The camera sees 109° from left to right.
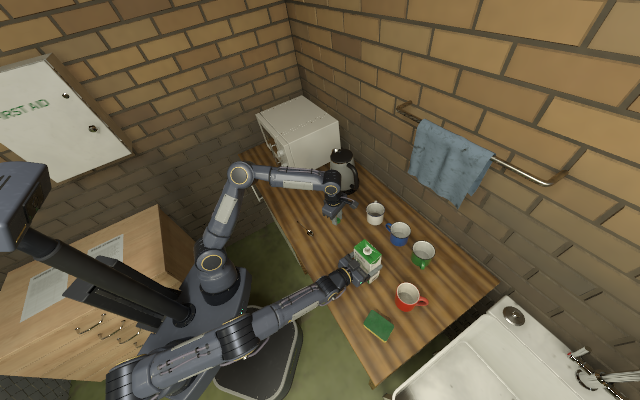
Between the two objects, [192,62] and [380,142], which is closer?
[380,142]

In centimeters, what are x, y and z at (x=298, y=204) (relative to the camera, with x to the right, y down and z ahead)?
(-12.2, 2.6, 131.1)

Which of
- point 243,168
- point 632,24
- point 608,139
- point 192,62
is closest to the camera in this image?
point 632,24

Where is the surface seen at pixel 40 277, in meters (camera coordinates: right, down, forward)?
(-1.644, 0.456, 1.358)

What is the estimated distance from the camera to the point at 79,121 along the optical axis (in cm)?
106.5

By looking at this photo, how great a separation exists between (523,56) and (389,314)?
0.87 meters

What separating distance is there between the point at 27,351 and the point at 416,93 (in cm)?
215.2

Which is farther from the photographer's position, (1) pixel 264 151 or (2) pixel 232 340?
(1) pixel 264 151

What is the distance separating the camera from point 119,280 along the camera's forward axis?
0.64 m

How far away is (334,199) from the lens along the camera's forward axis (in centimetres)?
82.9

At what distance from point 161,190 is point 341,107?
52.79 inches

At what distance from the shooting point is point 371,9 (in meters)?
0.82

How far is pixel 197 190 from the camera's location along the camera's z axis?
175.0 centimetres

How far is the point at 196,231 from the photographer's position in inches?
77.59

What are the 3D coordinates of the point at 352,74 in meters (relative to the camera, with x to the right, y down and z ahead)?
(0.154, -0.596, 1.097)

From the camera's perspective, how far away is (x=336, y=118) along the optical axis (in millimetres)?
1439

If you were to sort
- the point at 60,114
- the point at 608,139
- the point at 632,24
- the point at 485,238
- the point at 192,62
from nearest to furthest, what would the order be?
the point at 632,24, the point at 608,139, the point at 485,238, the point at 60,114, the point at 192,62

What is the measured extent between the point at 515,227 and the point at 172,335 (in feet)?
4.14

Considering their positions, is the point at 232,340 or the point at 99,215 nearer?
the point at 232,340

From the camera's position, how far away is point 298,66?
61.52 inches

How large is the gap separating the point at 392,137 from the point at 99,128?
1404 millimetres

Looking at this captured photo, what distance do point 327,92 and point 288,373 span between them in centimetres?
169.3

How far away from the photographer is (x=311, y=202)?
1.31m
